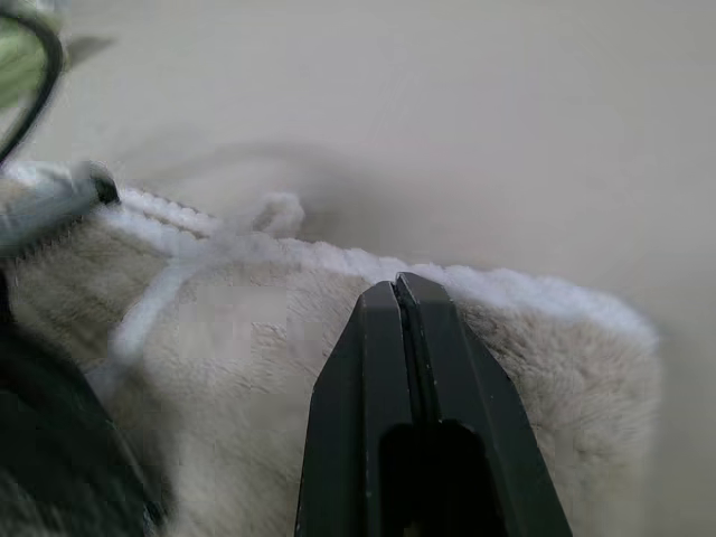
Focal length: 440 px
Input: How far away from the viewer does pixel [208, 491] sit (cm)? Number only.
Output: 8
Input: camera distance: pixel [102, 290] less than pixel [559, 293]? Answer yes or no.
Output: No.
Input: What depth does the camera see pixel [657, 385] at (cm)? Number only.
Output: 8
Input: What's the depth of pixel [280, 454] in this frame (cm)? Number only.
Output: 8
